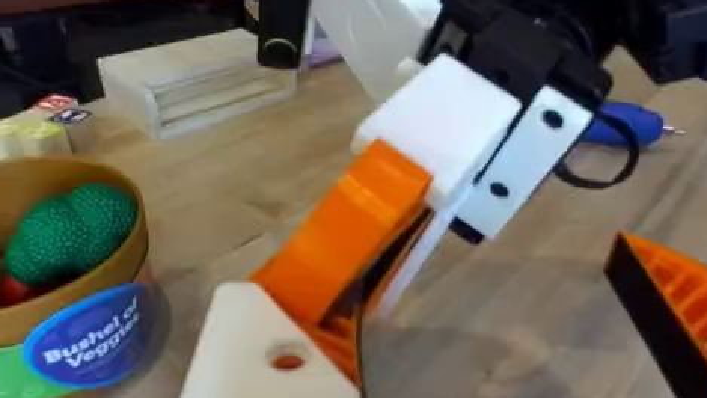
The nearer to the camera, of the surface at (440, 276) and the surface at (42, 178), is the surface at (42, 178).
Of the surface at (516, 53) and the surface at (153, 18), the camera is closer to the surface at (516, 53).
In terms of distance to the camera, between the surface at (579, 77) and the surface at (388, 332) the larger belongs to the surface at (388, 332).
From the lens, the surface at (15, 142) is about 20.2 inches away.
